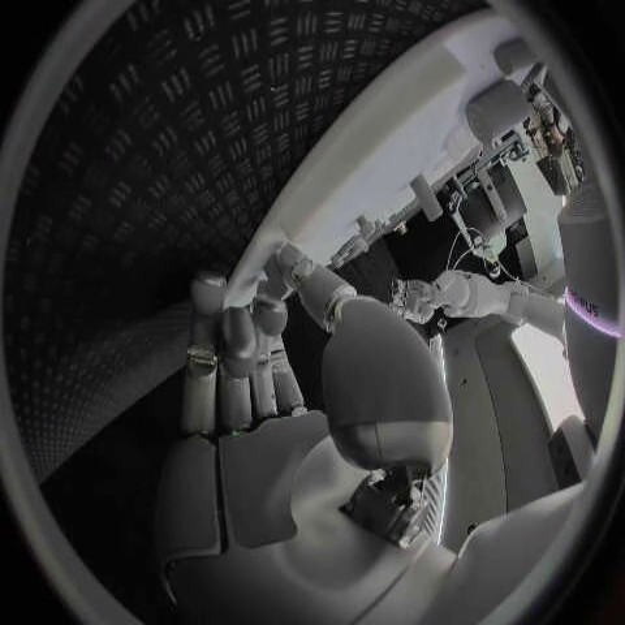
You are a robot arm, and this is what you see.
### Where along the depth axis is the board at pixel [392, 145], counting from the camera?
5.6cm.

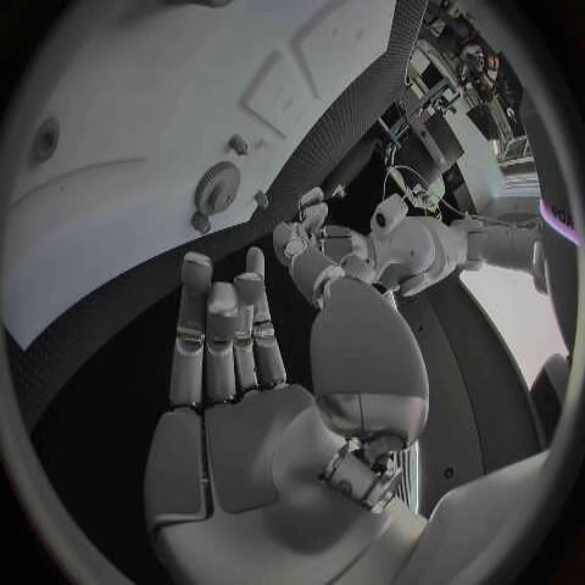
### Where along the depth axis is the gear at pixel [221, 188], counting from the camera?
15.4cm.

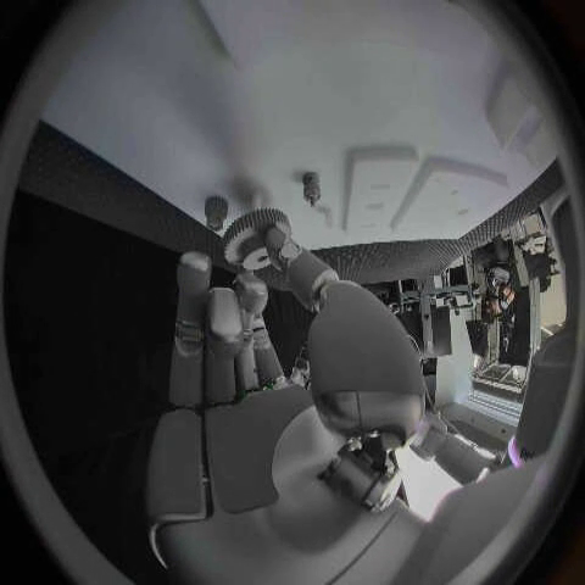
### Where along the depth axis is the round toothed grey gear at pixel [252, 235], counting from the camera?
11.9cm.

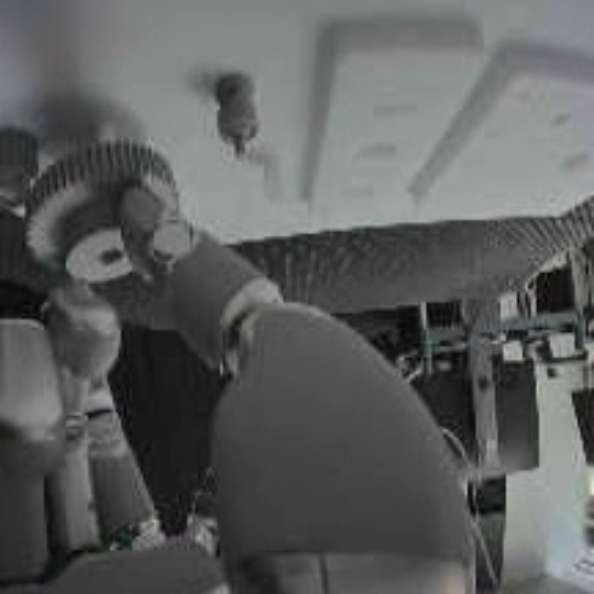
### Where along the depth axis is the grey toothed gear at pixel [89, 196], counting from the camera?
10.7cm.

